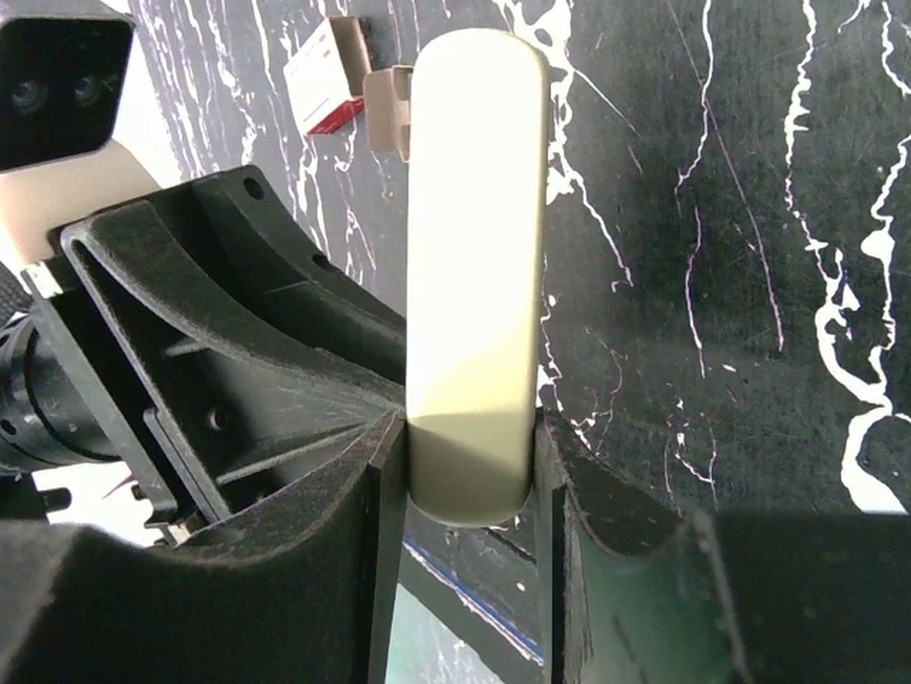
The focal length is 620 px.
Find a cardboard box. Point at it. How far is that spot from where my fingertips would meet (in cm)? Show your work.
Where the fingertips would meet: pixel (470, 421), depth ~ 14.9 cm
Cardboard box: pixel (387, 84), depth ~ 27.1 cm
Ahead = object depth - fingertip depth = 27.1 - 14.9 = 12.2 cm
Right of the fingertips ~ -4.3 cm
Down from the fingertips ~ -13.4 cm
Distance = sqrt(ahead**2 + right**2 + down**2) = sqrt(12.2**2 + (-4.3)**2 + (-13.4)**2) = 18.6 cm
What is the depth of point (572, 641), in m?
0.084
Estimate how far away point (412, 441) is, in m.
0.133
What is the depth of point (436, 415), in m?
0.131
